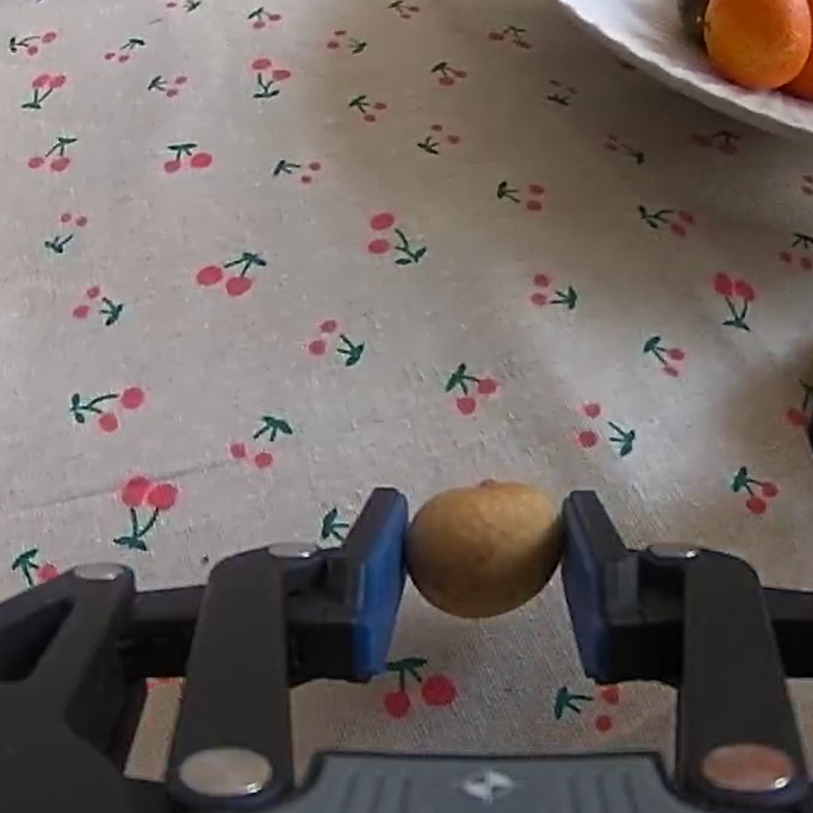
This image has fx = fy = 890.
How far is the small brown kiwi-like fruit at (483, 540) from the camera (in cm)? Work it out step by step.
Actual size: about 2.3 cm
Edges: (483, 481), (483, 618)
Size in pixels = 618 - 481 = 137 px
Distance = focal length * actual size / size in pixels = 890 * 2.3 / 137 = 14.9 cm
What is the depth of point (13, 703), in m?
0.062
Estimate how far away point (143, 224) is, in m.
0.229
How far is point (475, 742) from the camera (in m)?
0.154
